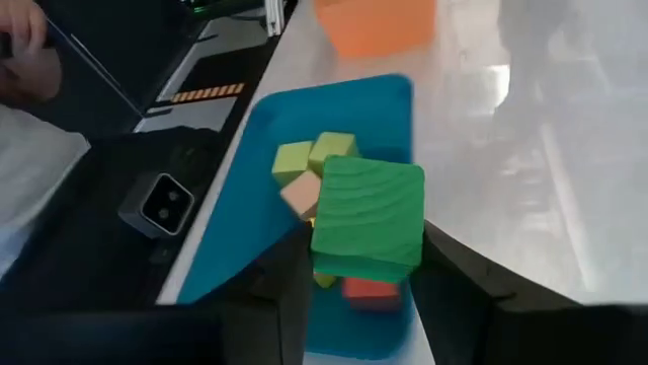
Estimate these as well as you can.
### After exchanging the positions of the green block at (368, 234) and the orange block at (372, 26), would the camera see the orange block at (372, 26) as the nearer of the two?
yes

### If the camera's view of one object were obstructed by the other after lining them up, which would be getting obstructed, the orange block at (372, 26) or the green block at (368, 234)?
the orange block

### Plotting raw top-origin pixel (x, y) centers on a standard y-up chart, which point sits nearer the chart's top, the orange block at (372, 26) or the red wooden block at (372, 295)?
the red wooden block

### Scanning the photo from top to bottom, do you reach the green block at (368, 234) after the orange block at (372, 26)?
yes

